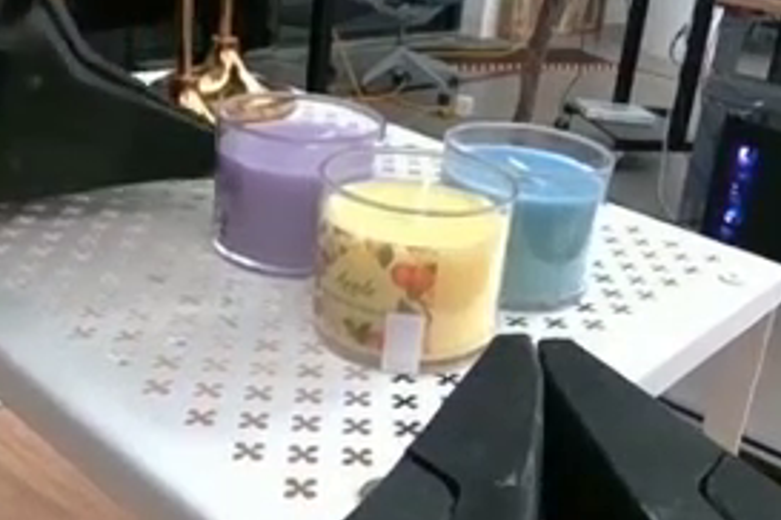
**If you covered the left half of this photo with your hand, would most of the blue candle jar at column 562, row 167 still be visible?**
Yes

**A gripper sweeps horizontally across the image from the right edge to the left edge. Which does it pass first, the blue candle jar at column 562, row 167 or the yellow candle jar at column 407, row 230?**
The blue candle jar

